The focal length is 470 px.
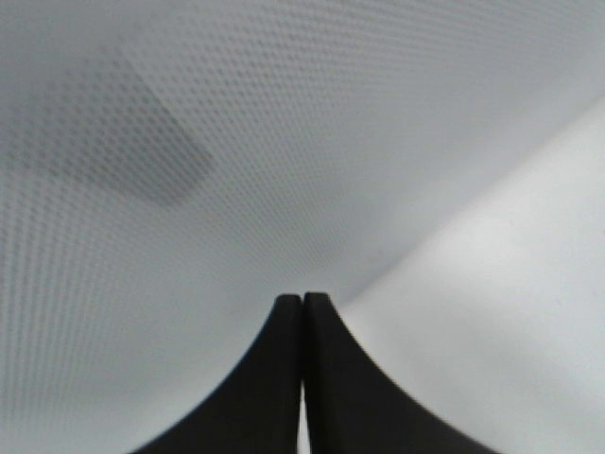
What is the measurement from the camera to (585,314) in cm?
23.3

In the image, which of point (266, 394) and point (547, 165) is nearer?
point (266, 394)

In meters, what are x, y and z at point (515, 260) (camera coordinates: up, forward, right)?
(-0.029, 0.253, 0.116)

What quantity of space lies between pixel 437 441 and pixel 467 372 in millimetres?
194

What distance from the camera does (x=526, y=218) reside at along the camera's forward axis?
26.2cm

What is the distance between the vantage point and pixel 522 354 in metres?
0.232

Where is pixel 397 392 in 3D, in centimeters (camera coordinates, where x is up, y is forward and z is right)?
(-3.0, 7.5, 1.5)

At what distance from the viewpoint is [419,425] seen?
0.065 meters

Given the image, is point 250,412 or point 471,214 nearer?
point 250,412

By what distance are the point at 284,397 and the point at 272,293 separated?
0.390 ft

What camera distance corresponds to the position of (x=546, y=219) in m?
0.258

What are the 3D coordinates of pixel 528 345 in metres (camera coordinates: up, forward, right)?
(-0.069, 0.233, 0.113)

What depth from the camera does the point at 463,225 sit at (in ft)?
0.882

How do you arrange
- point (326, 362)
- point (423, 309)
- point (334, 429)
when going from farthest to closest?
1. point (423, 309)
2. point (326, 362)
3. point (334, 429)

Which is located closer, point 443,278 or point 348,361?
point 348,361

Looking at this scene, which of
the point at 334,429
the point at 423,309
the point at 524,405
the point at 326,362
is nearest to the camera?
the point at 334,429

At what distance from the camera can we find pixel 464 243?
0.264 meters

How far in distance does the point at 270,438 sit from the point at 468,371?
0.663 feet

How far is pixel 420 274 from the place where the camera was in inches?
10.35

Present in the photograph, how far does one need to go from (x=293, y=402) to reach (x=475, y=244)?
214 millimetres

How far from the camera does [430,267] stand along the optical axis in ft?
0.864

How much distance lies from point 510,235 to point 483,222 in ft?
0.052

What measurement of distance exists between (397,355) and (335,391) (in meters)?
0.185
